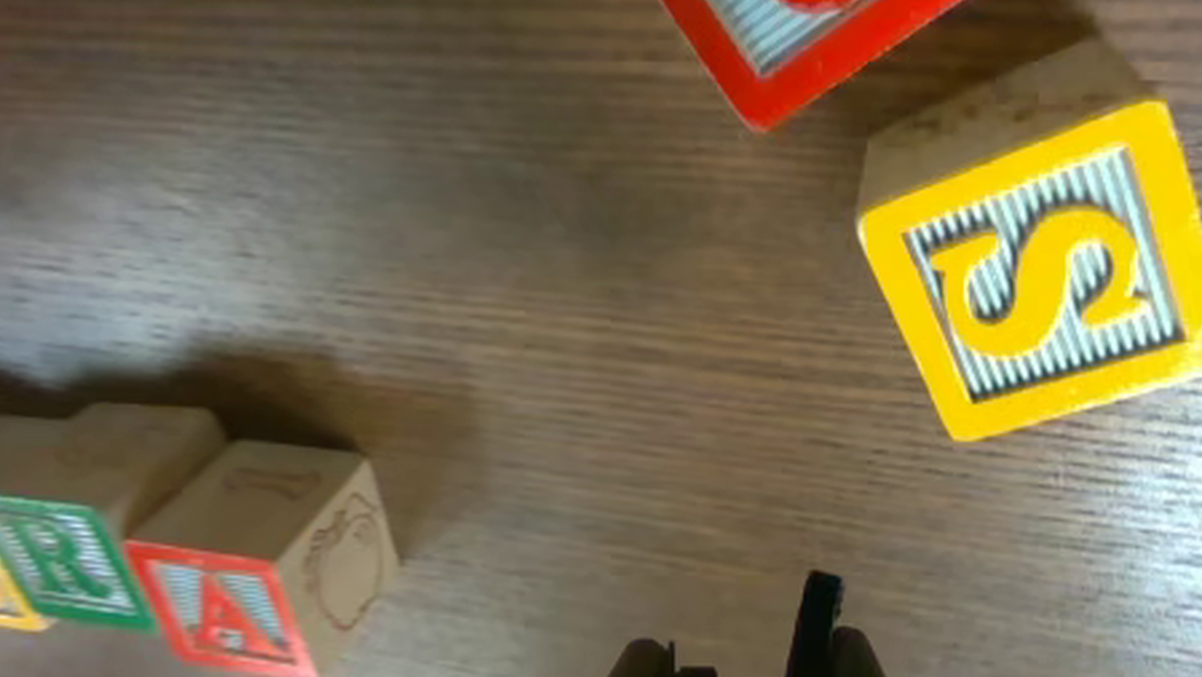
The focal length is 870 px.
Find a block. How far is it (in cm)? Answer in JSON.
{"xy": [1032, 215], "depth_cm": 8.6}
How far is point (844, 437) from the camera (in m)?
0.140
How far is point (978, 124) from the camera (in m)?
0.096
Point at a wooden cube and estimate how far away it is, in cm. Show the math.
Location: (62, 515)
Edges: (40, 610), (119, 405)
Size in the image = √((119 - 40)² + (610 - 405)²) = 220 px
True size ≈ 4.0 cm
Depth = focal length × true size / size in the image = 870 × 4.0 / 220 = 15.8 cm
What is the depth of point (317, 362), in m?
0.156
